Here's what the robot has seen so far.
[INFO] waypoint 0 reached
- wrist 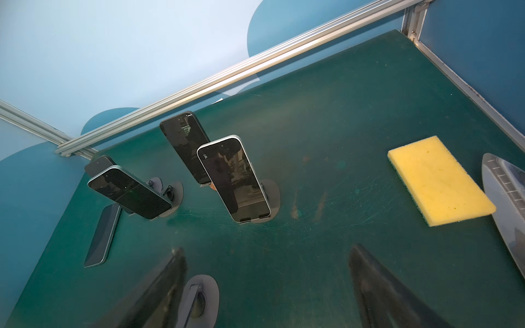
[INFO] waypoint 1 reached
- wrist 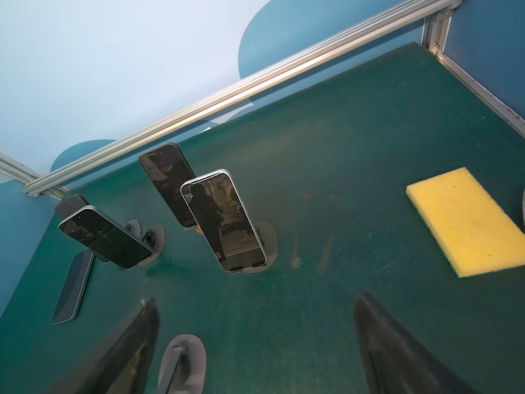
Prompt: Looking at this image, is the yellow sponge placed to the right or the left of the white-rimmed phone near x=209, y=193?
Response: Right

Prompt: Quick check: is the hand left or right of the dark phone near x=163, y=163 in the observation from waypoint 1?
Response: Right

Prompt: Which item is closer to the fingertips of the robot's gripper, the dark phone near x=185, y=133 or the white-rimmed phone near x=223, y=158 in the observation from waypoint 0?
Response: The white-rimmed phone

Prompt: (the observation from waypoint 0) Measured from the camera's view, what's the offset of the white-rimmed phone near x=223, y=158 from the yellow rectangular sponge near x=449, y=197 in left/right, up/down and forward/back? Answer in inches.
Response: 12.2 inches left; 2.0 inches up; 0.9 inches forward

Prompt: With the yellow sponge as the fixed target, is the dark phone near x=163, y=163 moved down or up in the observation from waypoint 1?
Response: Down

